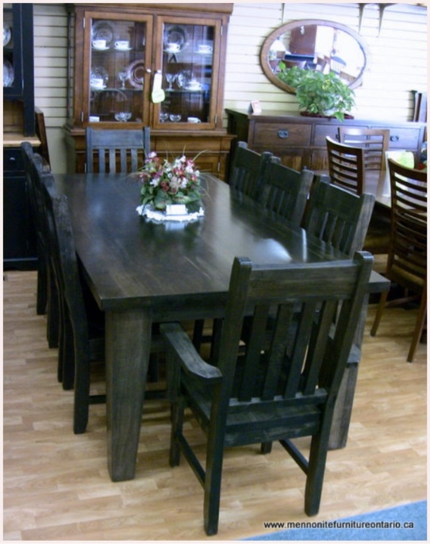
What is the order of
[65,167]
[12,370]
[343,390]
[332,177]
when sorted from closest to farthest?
[343,390] < [12,370] < [332,177] < [65,167]

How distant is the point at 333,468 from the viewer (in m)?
2.46

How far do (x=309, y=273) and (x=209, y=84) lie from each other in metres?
3.30

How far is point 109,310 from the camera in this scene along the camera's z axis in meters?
2.04

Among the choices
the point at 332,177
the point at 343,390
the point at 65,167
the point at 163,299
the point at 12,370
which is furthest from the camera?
the point at 65,167

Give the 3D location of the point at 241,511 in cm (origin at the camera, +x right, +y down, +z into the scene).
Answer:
(9, 79, 220)

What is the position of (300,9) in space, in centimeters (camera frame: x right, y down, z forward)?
(66, -202, 512)

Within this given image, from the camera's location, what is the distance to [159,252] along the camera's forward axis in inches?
97.7

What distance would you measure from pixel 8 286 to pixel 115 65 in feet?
5.47

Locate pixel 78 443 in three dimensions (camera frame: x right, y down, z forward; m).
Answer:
(-0.52, 0.65, 2.53)

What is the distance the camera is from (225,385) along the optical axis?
1.84 metres

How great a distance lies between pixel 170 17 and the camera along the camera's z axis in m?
4.43

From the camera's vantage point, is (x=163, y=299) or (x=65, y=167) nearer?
(x=163, y=299)

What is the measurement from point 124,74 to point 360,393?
277 centimetres

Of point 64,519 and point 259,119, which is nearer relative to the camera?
point 64,519

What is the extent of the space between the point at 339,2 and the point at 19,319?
3.48 meters

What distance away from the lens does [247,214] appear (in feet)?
10.1

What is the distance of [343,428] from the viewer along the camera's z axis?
2535mm

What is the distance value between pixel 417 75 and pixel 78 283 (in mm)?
4298

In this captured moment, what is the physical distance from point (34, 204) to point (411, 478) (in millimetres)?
2039

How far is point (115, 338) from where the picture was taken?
211 cm

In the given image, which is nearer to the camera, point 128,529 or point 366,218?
point 128,529

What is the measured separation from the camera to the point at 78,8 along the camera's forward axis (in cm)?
422
